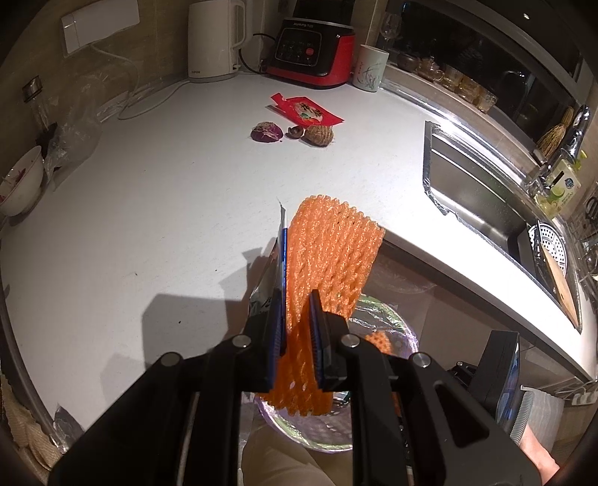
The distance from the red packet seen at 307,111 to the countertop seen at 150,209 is 0.323 m.
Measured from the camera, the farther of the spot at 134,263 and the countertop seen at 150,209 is the countertop seen at 150,209.
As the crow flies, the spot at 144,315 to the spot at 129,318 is 0.017 m.
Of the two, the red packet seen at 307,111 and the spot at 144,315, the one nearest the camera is the spot at 144,315.
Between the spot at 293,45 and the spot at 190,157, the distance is 0.416 m.
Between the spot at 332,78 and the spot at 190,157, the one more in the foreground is the spot at 190,157.
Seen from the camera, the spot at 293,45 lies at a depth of 0.414 m.
